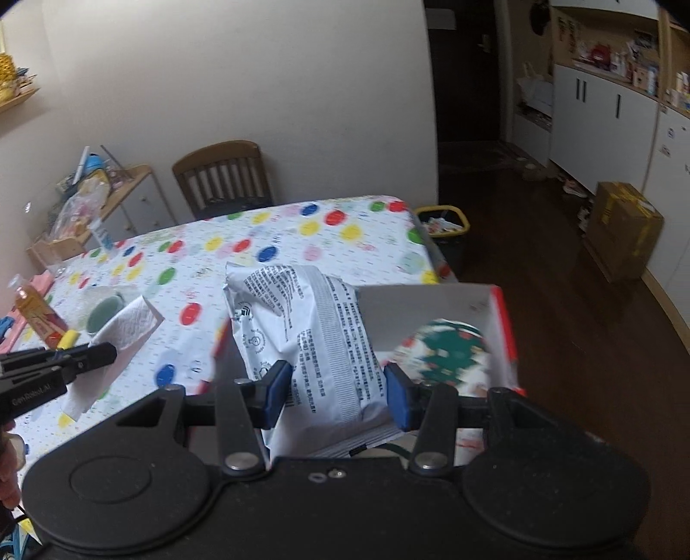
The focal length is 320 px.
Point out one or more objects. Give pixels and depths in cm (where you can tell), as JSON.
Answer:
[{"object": "cardboard box", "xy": [621, 228]}, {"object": "yellow sponge", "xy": [67, 340], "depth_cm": 48.4}, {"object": "orange drink bottle", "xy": [36, 310]}, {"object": "green-and-white patterned packet", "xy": [448, 349], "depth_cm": 25.8}, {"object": "silver-white printed snack bag", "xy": [311, 340], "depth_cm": 13.5}, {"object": "yellow-rimmed bin", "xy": [444, 222], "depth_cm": 135.6}]

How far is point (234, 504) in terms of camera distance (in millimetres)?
44

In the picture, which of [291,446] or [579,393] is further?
[579,393]

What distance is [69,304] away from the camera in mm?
607

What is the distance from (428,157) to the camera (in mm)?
1265

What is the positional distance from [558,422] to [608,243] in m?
1.77

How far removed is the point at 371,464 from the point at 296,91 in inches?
51.24

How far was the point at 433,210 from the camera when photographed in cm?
139.8

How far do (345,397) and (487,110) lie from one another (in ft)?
10.27

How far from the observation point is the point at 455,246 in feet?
4.38

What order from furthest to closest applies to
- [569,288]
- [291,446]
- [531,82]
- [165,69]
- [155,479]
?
[531,82] → [569,288] → [165,69] → [291,446] → [155,479]

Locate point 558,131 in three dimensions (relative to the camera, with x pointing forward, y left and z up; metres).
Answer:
(1.679, -1.573, 1.165)

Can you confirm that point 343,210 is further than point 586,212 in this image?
No

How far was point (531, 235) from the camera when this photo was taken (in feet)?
5.25

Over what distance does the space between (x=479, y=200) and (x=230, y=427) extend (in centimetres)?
217.7

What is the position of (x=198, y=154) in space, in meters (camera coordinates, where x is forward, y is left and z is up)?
(1.169, 0.591, 0.590)

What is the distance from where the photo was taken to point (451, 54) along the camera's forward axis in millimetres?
2021

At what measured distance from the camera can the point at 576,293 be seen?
4.108 feet
